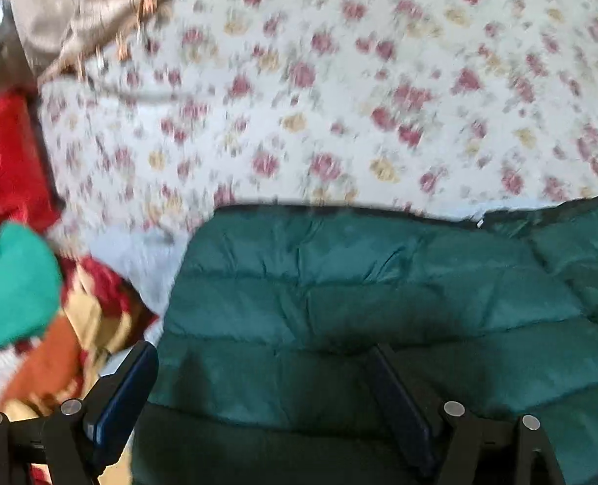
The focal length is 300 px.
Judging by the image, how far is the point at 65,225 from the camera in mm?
368

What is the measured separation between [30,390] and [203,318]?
20.4 centimetres

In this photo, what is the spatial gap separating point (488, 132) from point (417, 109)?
0.264 ft

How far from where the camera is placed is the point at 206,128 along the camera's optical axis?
333mm

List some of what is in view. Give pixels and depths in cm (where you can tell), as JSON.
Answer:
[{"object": "dark green quilted jacket", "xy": [364, 294]}, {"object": "bright green garment", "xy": [1, 294]}, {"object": "floral bedsheet", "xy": [364, 98], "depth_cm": 28.6}]

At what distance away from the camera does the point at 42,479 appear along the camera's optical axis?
0.11 meters

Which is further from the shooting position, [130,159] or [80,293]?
[130,159]

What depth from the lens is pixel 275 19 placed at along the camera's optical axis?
0.28 m

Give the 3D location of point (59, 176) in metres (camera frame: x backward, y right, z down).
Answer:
(-0.381, -0.394, -0.125)

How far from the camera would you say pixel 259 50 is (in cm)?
30.4

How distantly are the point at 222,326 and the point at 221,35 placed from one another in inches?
13.56

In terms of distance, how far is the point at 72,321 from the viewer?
222 mm

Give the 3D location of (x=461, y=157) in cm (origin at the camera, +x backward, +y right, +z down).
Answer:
(-26.4, 16.4, -8.7)

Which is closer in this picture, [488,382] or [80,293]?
[488,382]

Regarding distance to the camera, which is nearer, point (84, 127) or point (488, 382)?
point (488, 382)

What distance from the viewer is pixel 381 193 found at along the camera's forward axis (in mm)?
282

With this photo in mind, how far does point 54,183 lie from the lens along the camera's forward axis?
38.7cm

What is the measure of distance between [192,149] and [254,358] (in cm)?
28.0
